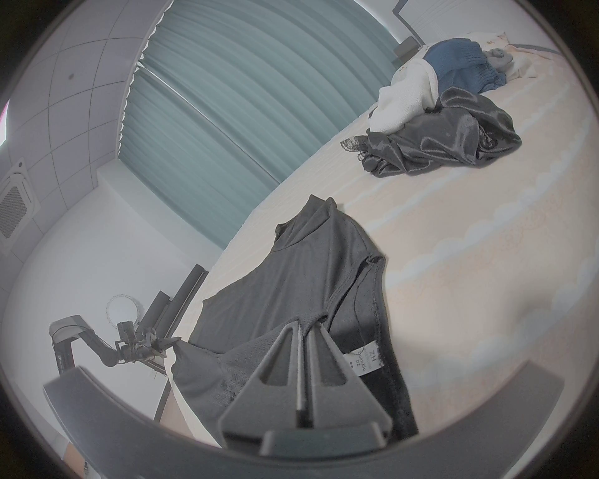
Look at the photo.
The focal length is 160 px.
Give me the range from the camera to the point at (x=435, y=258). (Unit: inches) 4.0 inches.
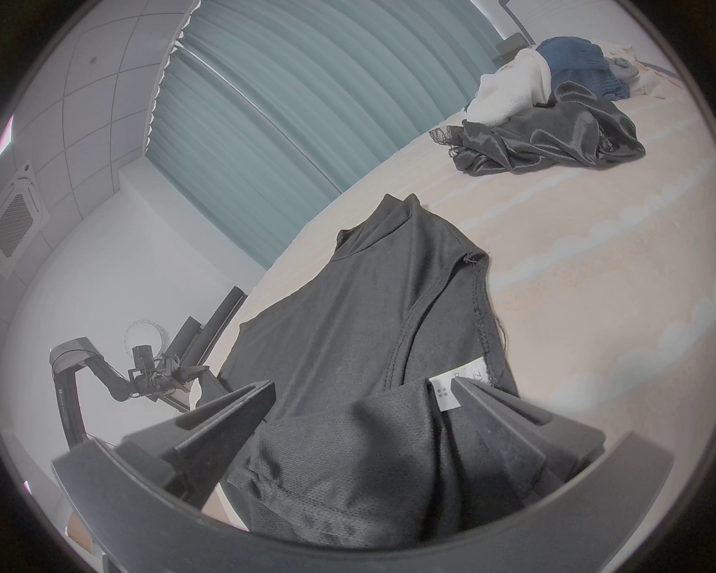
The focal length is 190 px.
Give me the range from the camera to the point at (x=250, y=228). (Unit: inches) 81.2 inches.
